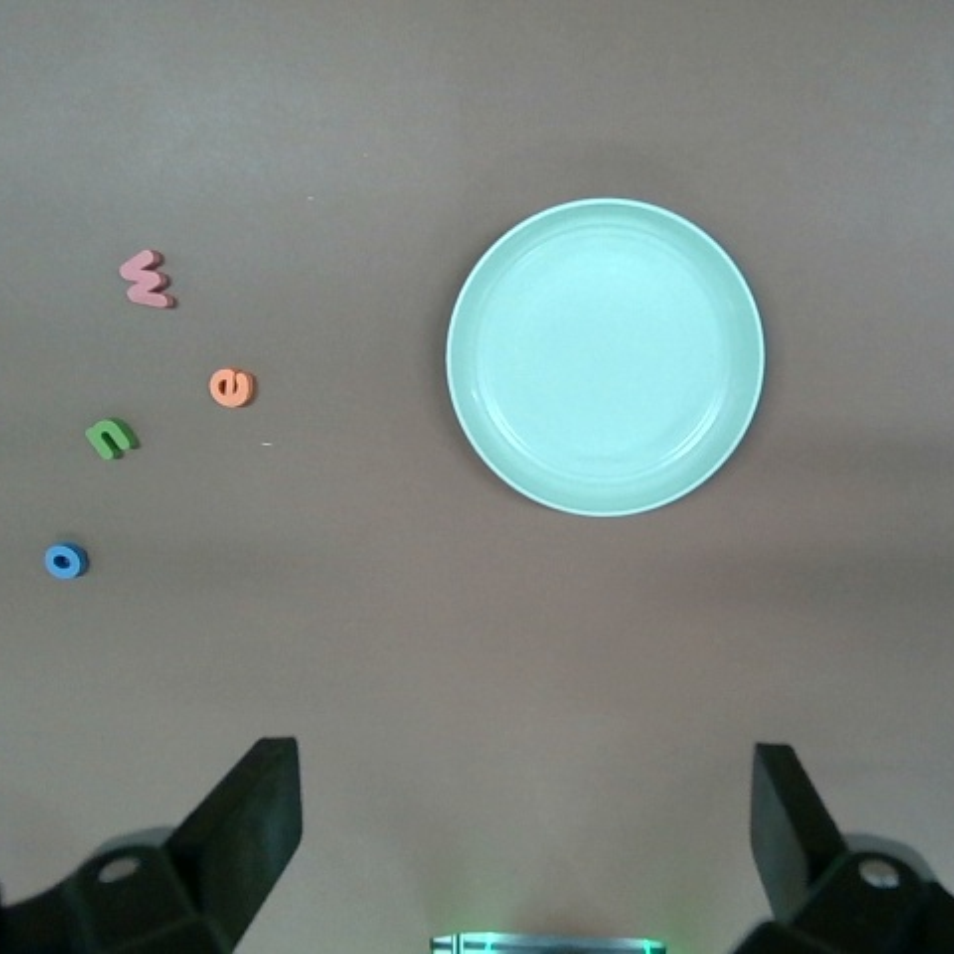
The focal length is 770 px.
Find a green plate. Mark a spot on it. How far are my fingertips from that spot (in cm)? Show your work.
Where the fingertips would meet: at (532, 760), depth ~ 16.4 cm
Green plate: at (605, 358), depth ~ 49.9 cm
Ahead = object depth - fingertip depth = 49.9 - 16.4 = 33.5 cm
Right of the fingertips ~ 2.5 cm
Down from the fingertips ~ -13.8 cm
Total distance = sqrt(ahead**2 + right**2 + down**2) = sqrt(33.5**2 + 2.5**2 + (-13.8)**2) = 36.3 cm
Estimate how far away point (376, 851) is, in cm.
61.1
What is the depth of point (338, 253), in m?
0.485
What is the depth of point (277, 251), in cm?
48.5
